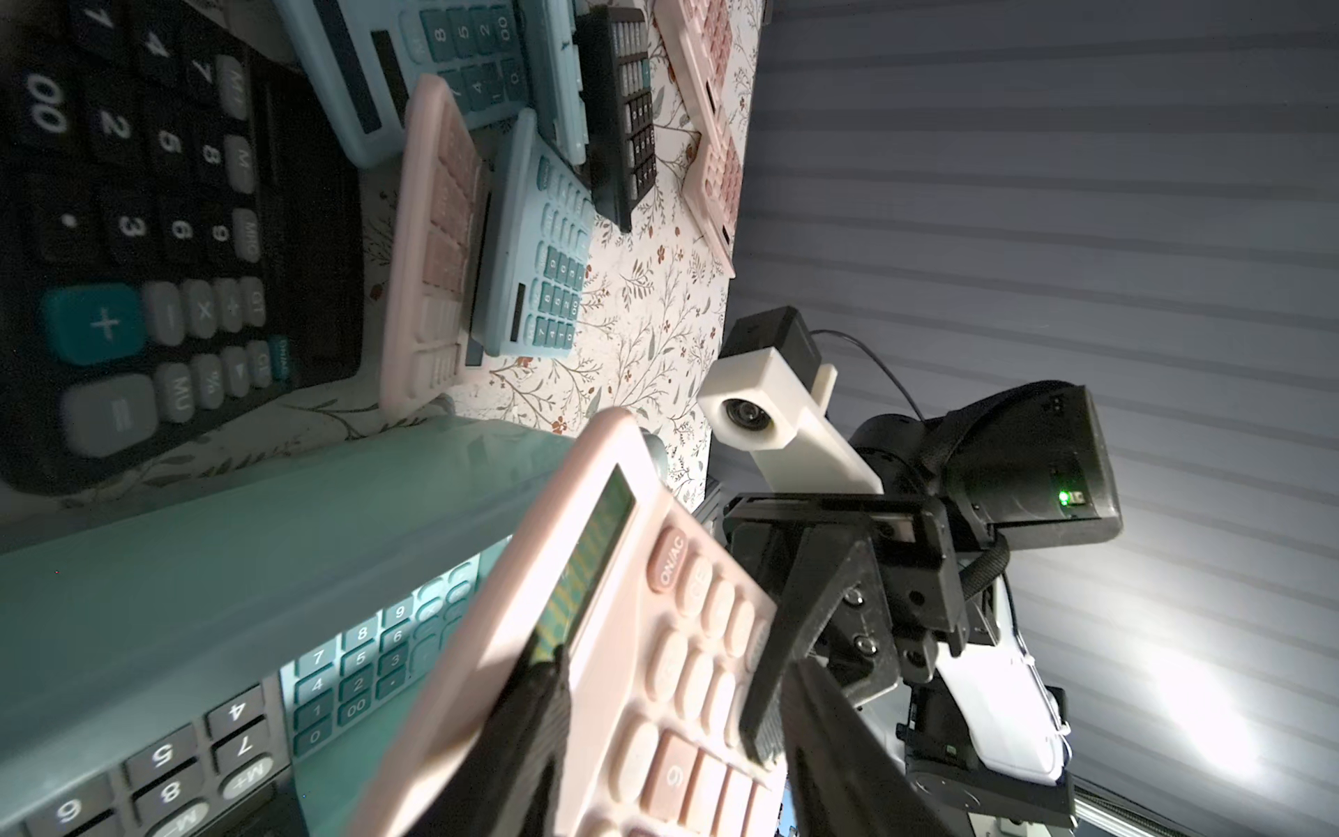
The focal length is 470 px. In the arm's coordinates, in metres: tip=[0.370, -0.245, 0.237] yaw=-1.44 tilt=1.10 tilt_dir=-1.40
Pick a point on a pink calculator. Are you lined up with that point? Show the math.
Pink calculator: at (616, 582)
Going straight down, the gripper lands at: (407, 557)
Gap right in the image ≈ 0.011 m
Gap up in the image ≈ 0.009 m (as if seen from straight overhead; perspective puts the point's pixel below the landing spot)
Image right, in the arm's axes = (cos(yaw), sin(yaw)) = (cos(-1.44), sin(-1.44)) = (0.130, -0.991)
Image up, in the arm's axes = (-sin(yaw), cos(yaw)) = (0.991, 0.130)
Move = gap right × image right + gap up × image up = 0.011 × (0.130, -0.991) + 0.009 × (0.991, 0.130) = (0.010, -0.010) m
New position = tip + move = (0.370, -0.245) + (0.010, -0.010) = (0.380, -0.255) m
Length of the move = √(0.010² + (-0.010)²) = 0.014 m
Lined up (within 0.02 m)? 0.014 < 0.02, so yes
